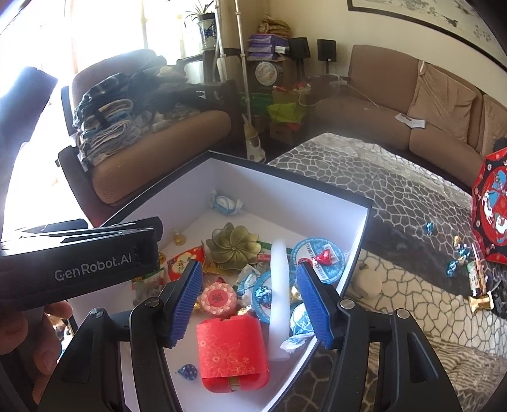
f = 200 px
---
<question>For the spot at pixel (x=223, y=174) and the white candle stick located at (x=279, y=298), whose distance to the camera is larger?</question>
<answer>spot at pixel (x=223, y=174)</answer>
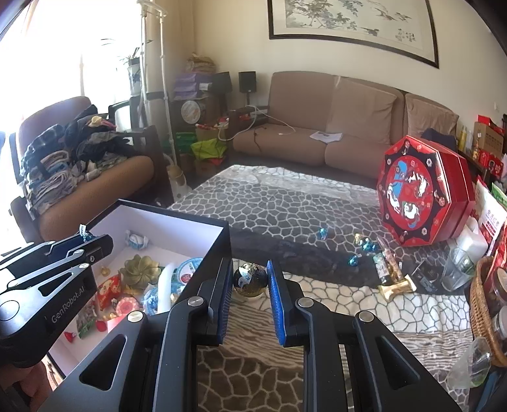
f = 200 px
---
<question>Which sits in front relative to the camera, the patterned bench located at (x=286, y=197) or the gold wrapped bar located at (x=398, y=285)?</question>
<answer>gold wrapped bar</answer>
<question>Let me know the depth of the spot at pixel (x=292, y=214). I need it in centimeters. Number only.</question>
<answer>53.1</answer>
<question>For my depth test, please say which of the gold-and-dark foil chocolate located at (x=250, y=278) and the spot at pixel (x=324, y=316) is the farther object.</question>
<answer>gold-and-dark foil chocolate located at (x=250, y=278)</answer>
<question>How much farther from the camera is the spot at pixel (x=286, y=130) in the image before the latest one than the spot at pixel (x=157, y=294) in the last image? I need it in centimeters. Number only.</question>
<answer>116.9</answer>
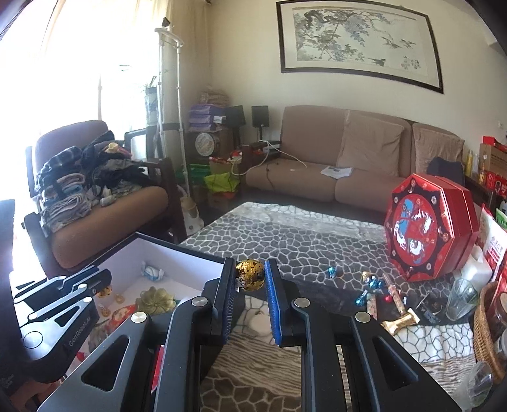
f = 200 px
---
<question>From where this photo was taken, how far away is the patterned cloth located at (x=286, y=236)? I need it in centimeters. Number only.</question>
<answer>61.5</answer>
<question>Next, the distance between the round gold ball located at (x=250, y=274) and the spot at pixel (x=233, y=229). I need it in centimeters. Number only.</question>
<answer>55.1</answer>
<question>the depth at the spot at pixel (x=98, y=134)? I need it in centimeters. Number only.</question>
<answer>101.3</answer>
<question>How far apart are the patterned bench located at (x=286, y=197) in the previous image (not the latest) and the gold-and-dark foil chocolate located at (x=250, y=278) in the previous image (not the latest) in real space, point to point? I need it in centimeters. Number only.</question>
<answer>51.4</answer>
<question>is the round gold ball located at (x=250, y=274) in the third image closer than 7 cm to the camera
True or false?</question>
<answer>false</answer>
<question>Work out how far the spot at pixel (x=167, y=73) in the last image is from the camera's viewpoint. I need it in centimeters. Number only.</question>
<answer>140.0</answer>
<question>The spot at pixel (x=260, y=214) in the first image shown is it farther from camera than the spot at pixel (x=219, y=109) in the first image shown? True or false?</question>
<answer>false</answer>
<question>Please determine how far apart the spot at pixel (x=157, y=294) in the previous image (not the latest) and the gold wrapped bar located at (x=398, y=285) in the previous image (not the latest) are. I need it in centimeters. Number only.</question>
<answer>43.5</answer>
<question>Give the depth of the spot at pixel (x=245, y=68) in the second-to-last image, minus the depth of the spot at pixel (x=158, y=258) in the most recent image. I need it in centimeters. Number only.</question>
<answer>126.3</answer>
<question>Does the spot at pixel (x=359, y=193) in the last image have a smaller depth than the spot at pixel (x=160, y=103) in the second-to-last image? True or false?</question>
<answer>true</answer>
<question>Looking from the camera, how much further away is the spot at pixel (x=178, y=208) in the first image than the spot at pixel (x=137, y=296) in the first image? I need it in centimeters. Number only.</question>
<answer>8.1</answer>
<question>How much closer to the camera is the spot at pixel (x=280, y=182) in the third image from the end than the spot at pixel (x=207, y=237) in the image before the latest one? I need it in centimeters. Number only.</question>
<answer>4.9</answer>
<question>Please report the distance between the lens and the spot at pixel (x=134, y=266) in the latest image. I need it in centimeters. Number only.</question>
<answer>40.9</answer>
